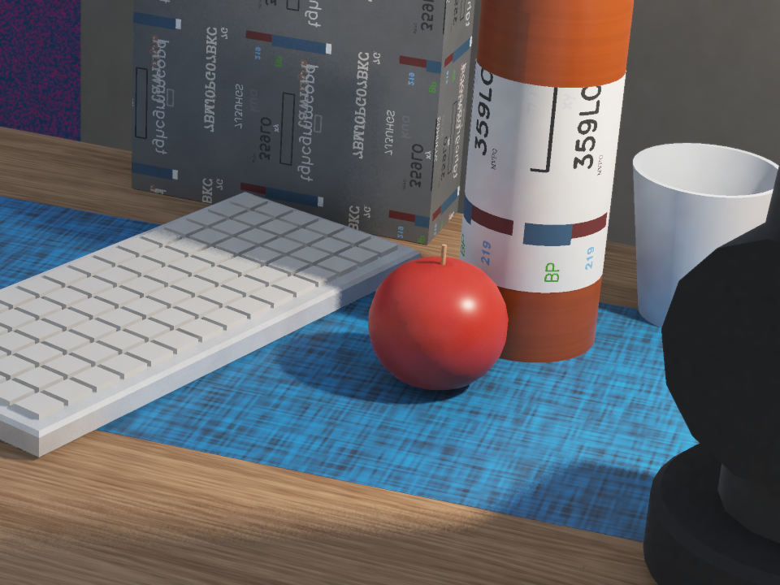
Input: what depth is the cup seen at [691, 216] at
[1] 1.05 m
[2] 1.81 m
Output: 1
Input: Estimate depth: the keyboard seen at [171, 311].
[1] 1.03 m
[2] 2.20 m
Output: 1
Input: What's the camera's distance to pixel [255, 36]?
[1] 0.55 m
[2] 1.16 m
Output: 2
